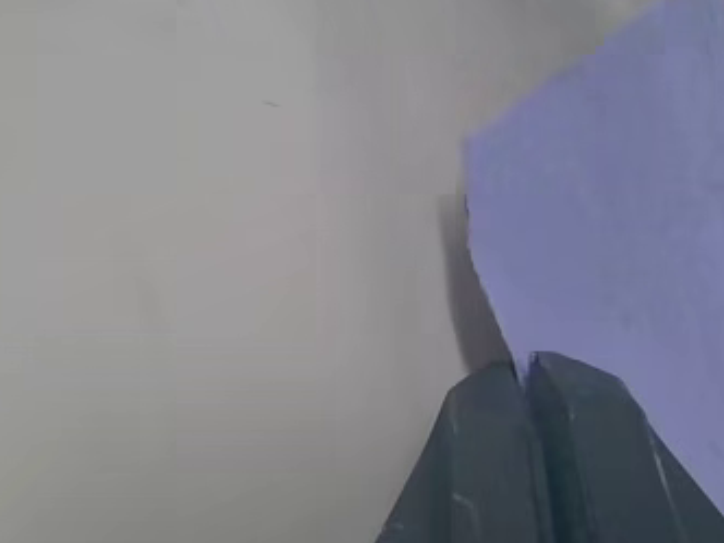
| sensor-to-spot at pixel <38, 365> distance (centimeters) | 9.1 |
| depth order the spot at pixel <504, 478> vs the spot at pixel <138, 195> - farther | spot at pixel <138, 195> |
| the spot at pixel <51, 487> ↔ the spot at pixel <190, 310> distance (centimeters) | 2.3 |
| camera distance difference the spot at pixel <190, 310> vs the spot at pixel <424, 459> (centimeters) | 2.1 |
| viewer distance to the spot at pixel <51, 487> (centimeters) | 8.7 |
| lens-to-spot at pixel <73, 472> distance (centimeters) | 8.8 |
